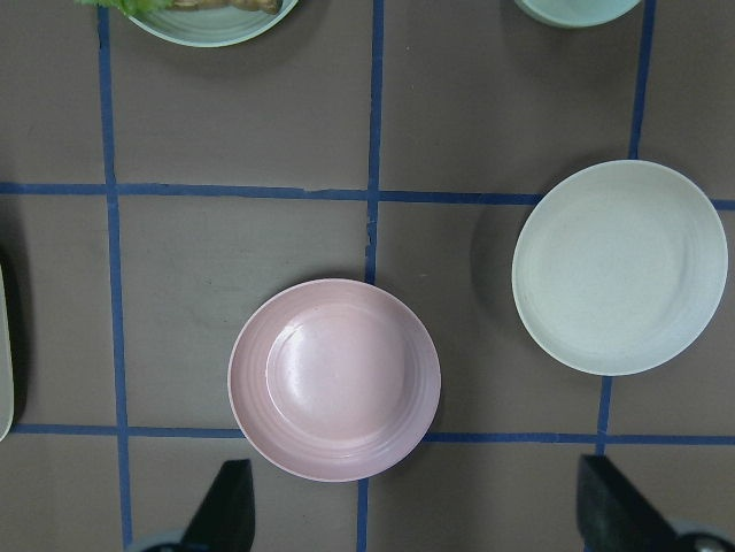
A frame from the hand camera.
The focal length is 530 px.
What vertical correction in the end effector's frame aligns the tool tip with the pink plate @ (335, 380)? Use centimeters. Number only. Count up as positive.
-8.4
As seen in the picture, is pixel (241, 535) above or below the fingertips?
below
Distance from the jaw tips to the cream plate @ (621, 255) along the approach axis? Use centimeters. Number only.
35.9
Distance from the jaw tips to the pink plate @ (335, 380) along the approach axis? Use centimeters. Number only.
35.9
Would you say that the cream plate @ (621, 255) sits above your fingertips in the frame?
yes
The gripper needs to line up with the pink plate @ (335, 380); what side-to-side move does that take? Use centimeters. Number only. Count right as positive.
-5.0
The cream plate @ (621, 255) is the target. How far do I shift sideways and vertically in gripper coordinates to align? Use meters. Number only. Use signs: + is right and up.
[0.226, 0.039]
